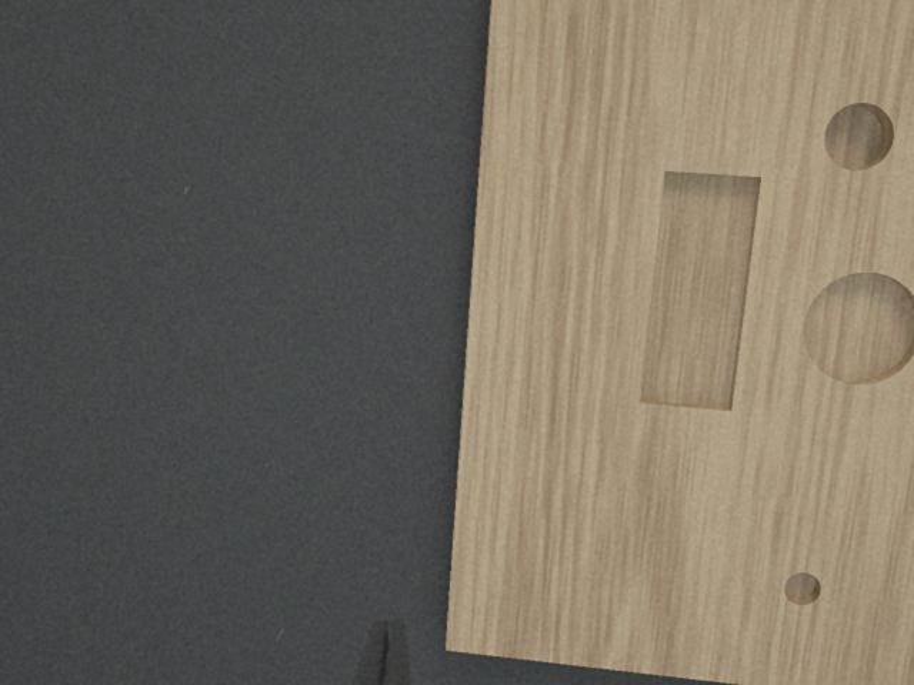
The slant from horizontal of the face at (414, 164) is 0 deg.
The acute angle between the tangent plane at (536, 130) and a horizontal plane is 0 deg.
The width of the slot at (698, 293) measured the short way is 26 mm.
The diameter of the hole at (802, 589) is 10 mm.
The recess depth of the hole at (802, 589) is 5 mm.
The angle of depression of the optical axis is 79 deg.
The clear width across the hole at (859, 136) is 18 mm.
